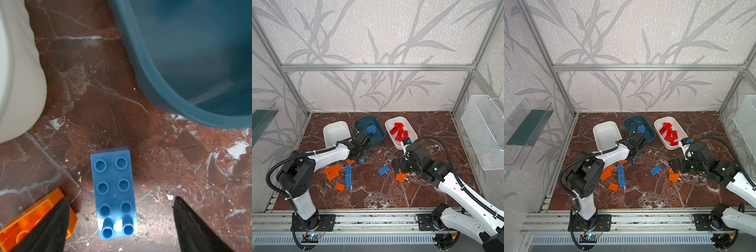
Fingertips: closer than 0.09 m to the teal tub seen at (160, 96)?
yes
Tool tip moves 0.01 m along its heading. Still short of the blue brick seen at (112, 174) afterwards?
yes
